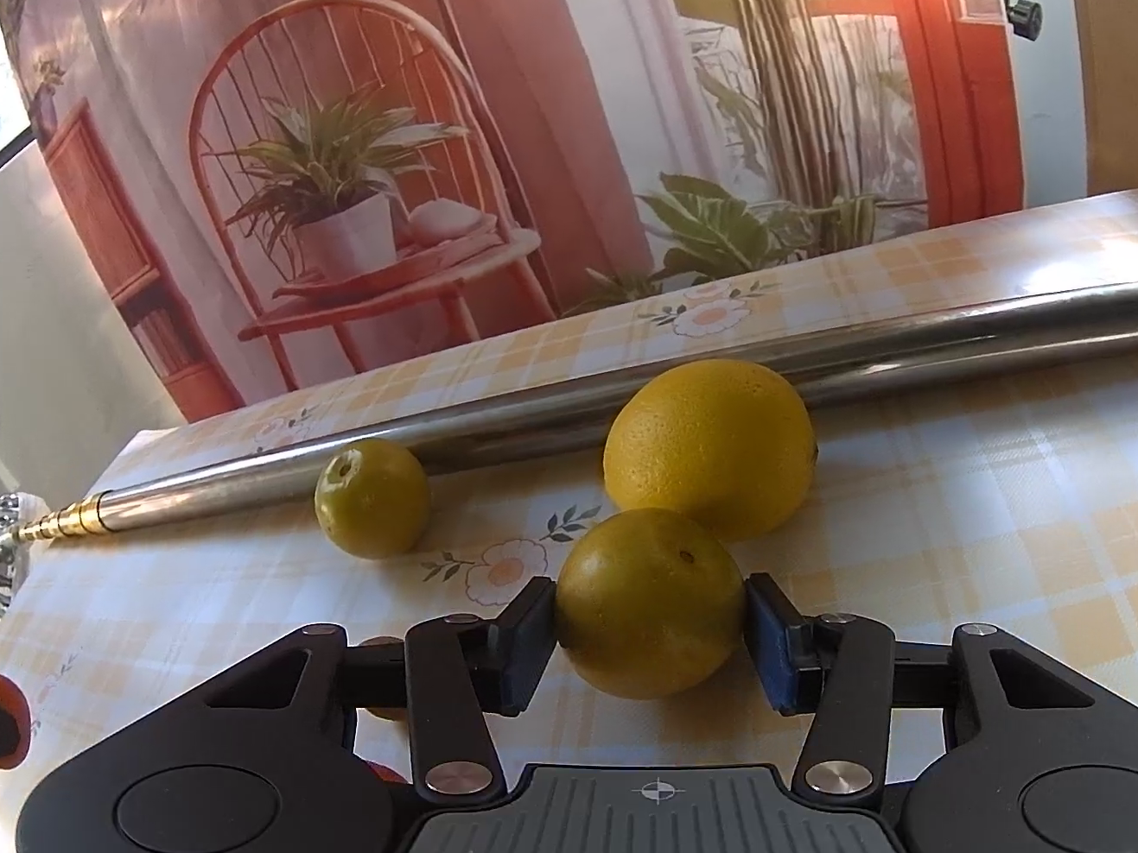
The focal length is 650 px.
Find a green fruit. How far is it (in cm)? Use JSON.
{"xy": [371, 497], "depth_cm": 21.8}
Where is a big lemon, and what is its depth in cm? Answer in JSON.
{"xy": [710, 446], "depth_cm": 16.6}
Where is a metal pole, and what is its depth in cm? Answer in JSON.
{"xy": [940, 344], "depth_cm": 20.8}
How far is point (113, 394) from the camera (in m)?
0.957
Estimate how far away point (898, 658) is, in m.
0.088
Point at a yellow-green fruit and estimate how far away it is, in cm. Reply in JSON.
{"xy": [649, 603], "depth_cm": 11.9}
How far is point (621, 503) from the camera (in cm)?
18.8
